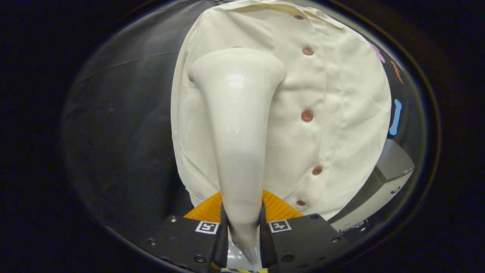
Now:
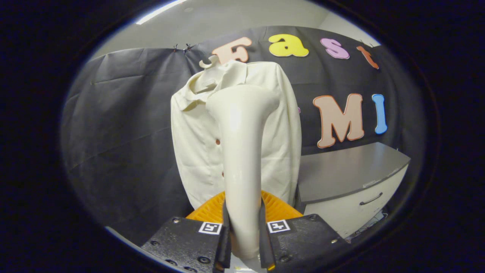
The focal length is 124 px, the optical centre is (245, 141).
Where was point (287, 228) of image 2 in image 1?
on the gripper
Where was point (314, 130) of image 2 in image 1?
hidden
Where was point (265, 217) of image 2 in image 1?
on the gripper
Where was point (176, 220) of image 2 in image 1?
on the gripper
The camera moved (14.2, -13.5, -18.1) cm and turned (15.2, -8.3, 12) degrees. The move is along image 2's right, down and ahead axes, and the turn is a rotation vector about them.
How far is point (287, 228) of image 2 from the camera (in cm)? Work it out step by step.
In image 1: it moves with the camera, so can't triangulate
Depth by eye: about 5.6 cm
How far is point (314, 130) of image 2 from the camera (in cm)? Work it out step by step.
In image 1: hidden, so can't triangulate
Depth by eye: about 58.3 cm
